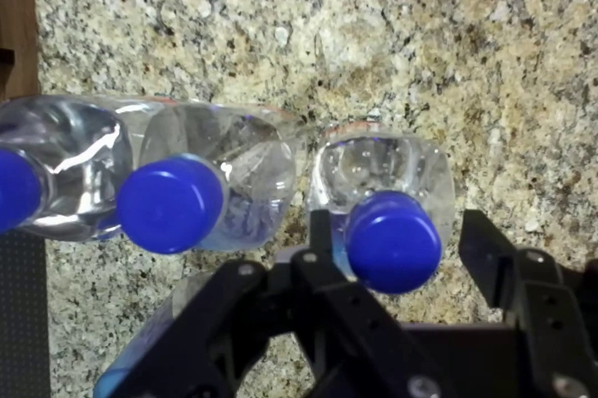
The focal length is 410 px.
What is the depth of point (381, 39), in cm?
28.4
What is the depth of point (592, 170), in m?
0.299
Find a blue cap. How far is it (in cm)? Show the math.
Location: (394, 243)
Endpoints: (351, 268), (430, 220)
Size in pixels = sqrt((430 - 351)^2 + (268 - 220)^2) = 92 px
Actual size: about 2.8 cm
Depth = focal length * actual size / size in pixels = 410 * 2.8 / 92 = 12.5 cm
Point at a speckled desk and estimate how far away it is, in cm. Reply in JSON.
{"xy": [553, 106], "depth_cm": 29.0}
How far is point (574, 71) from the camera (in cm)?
28.4
